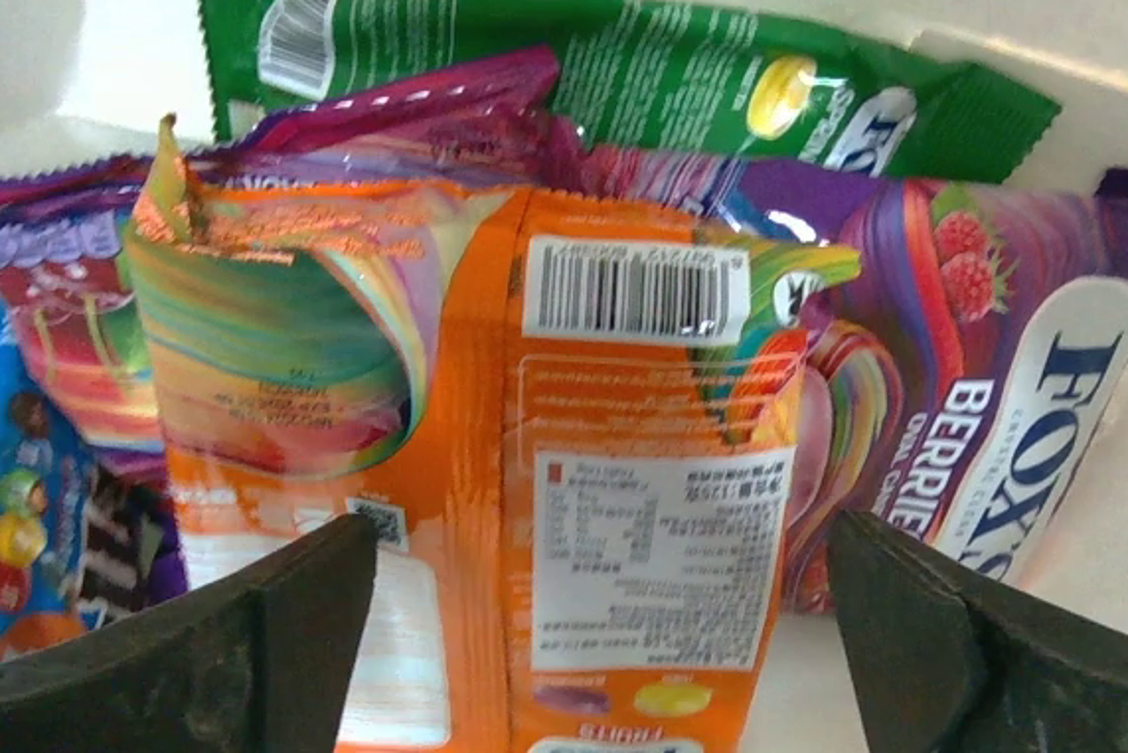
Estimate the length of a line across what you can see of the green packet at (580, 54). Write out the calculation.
True size ≈ 17.1 cm
Edges: (205, 33), (1010, 79)
Size in pixels = √((1010 - 205)² + (79 - 33)²) = 806 px
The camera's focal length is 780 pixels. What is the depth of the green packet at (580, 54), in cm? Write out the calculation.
Depth = focal length × true size / size in pixels = 780 × 17.1 / 806 = 16.5 cm
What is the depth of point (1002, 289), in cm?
16.3
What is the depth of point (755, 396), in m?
0.138
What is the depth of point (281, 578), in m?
0.108
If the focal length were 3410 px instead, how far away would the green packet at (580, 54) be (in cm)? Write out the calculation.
Depth = focal length × true size / size in pixels = 3410 × 17.1 / 806 = 72.3 cm
